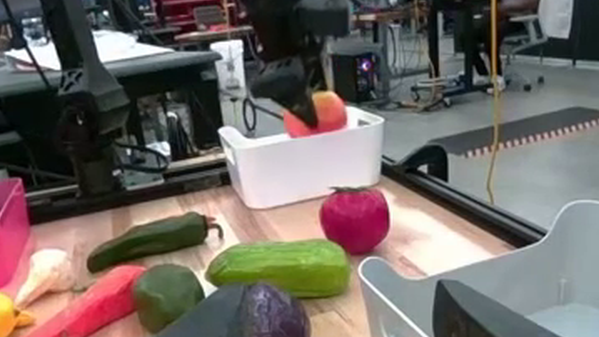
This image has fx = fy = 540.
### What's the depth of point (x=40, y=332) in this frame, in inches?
Around 16.1 in

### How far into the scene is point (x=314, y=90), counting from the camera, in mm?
Around 670 mm

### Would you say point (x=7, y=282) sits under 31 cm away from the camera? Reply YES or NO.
NO

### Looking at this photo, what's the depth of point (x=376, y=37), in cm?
Around 478.4 cm

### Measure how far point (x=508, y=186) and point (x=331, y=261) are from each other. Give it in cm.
Around 281.1 cm

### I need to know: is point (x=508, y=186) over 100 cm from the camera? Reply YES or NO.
YES

